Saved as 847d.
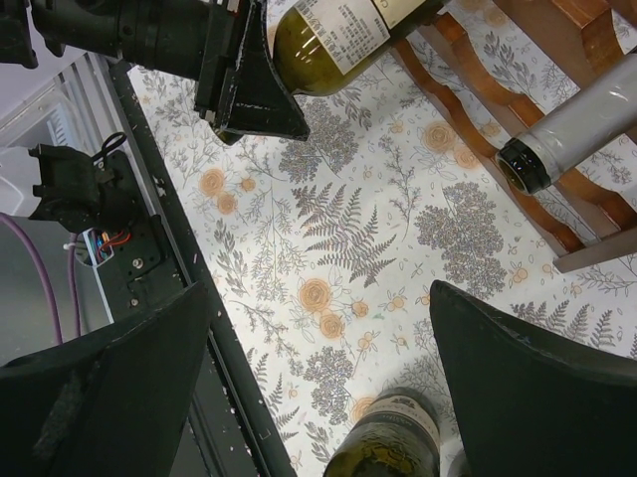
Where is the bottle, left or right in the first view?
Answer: right
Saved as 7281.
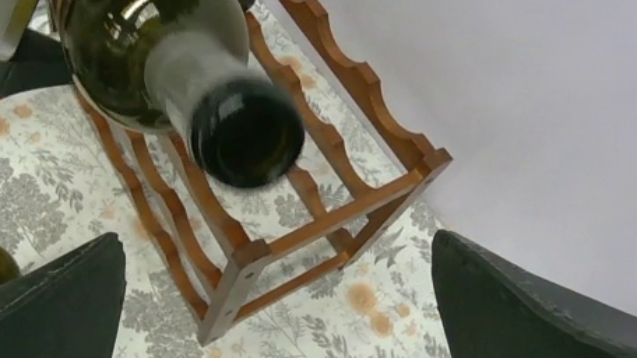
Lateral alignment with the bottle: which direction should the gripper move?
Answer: left
